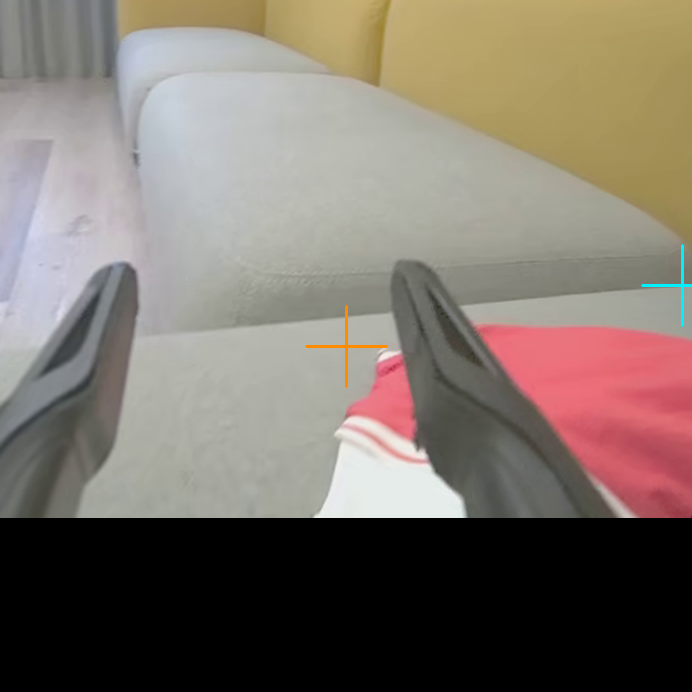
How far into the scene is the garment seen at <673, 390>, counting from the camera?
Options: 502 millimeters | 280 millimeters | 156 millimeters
280 millimeters
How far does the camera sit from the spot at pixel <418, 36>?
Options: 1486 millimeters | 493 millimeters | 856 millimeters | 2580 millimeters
1486 millimeters
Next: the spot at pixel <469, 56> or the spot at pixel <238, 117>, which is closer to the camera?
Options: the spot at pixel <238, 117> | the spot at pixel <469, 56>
the spot at pixel <238, 117>
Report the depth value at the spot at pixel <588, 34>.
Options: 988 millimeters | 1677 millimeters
988 millimeters
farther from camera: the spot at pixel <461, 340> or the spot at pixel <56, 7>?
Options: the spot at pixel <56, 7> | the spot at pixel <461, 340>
the spot at pixel <56, 7>
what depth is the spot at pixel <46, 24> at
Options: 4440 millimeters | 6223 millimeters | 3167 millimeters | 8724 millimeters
3167 millimeters
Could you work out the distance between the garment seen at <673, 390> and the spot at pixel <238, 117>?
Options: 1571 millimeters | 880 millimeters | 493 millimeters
880 millimeters
